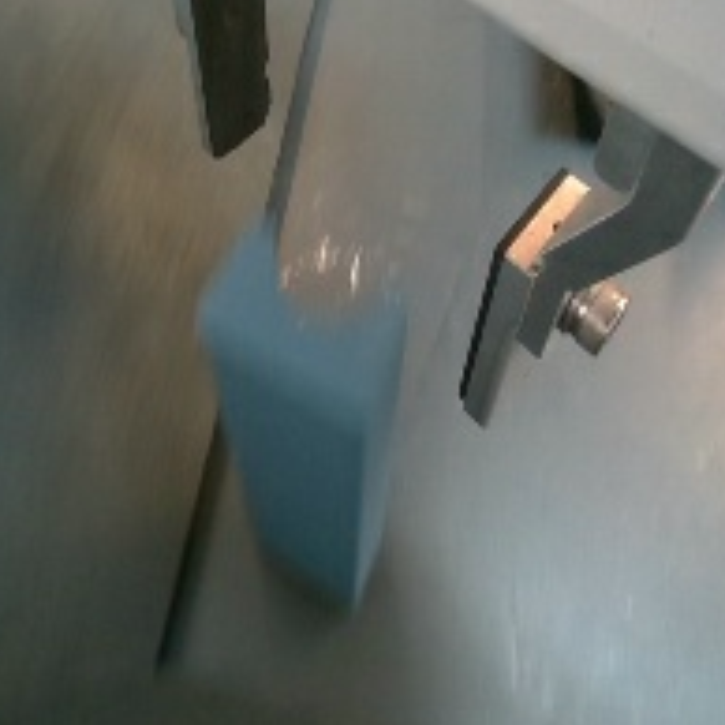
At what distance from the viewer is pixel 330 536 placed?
0.155m

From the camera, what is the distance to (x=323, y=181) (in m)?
0.267

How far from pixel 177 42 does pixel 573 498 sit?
0.653 ft

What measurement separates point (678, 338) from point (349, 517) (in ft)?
0.538

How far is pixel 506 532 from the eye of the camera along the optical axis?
0.203 metres

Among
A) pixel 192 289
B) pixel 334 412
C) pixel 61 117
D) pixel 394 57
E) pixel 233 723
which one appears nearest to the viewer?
pixel 334 412

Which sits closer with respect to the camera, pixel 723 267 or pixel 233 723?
pixel 233 723

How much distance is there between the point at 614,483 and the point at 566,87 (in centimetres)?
16.0

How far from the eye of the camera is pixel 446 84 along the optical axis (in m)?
0.295

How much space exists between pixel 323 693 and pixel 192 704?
40mm

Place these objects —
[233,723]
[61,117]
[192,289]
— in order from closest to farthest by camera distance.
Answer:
1. [233,723]
2. [61,117]
3. [192,289]

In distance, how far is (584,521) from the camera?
206 millimetres

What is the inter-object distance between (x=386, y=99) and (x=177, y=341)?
150 mm

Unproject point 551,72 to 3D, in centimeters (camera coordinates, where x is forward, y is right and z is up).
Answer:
(30.0, 9.5, 11.1)

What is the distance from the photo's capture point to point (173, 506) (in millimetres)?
187

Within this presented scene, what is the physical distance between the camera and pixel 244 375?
114mm

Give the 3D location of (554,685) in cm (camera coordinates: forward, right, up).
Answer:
(18.4, 5.9, -7.5)

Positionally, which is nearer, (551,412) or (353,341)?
(353,341)

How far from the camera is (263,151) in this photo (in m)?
0.250

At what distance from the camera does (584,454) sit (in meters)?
0.216

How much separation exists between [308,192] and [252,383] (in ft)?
0.527

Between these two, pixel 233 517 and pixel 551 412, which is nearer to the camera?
pixel 233 517

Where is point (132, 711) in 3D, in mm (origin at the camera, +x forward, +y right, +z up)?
(156, -63, -72)
